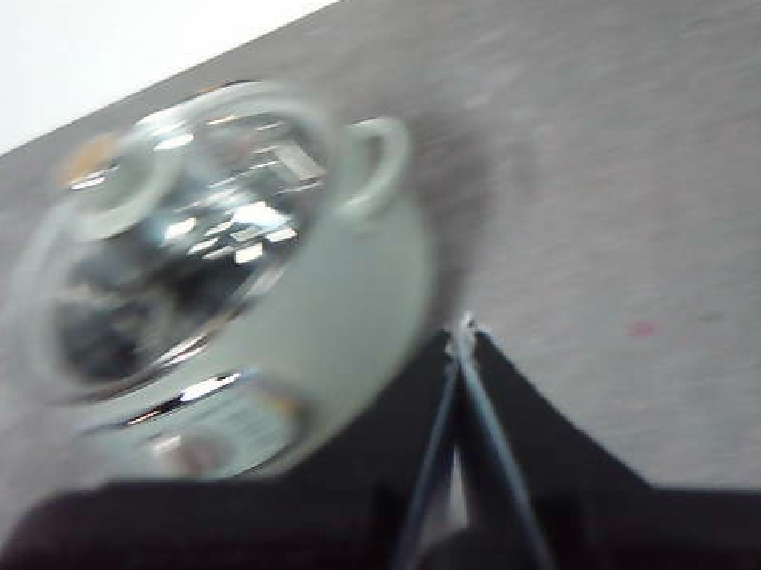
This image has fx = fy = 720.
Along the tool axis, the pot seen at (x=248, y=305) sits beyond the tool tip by 201 mm.
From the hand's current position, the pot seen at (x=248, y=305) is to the left.
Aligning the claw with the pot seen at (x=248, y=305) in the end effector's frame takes 108 mm left and 104 mm down.
